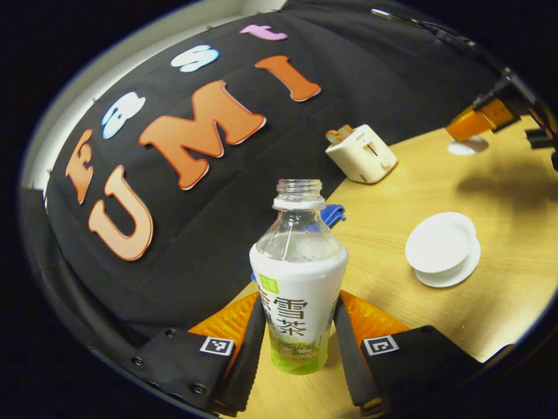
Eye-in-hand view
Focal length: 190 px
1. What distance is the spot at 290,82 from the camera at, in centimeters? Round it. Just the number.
53
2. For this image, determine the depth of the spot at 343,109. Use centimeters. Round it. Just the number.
57
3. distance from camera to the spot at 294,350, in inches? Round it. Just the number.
4
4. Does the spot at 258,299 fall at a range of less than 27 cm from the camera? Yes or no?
yes
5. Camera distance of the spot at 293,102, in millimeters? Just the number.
547
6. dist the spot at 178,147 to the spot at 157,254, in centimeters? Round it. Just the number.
38
